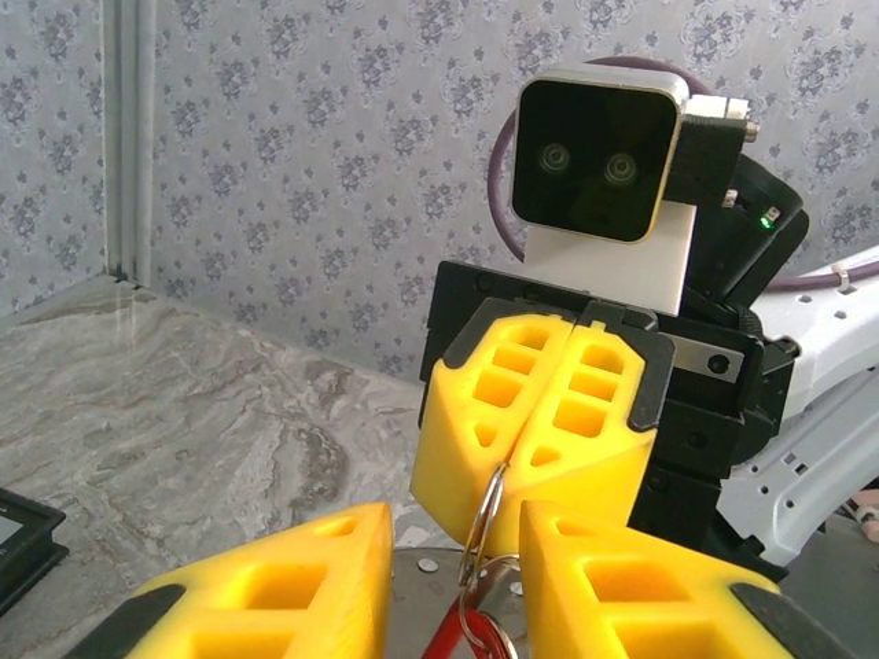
Seen from the wrist camera, the metal disc sits off the gripper axis vertically, at 324 millimetres down.
The approach depth from the fingertips to the metal disc is about 246 millimetres.
With respect to the gripper tips, the lateral displacement of the metal disc is 21 millimetres to the left.
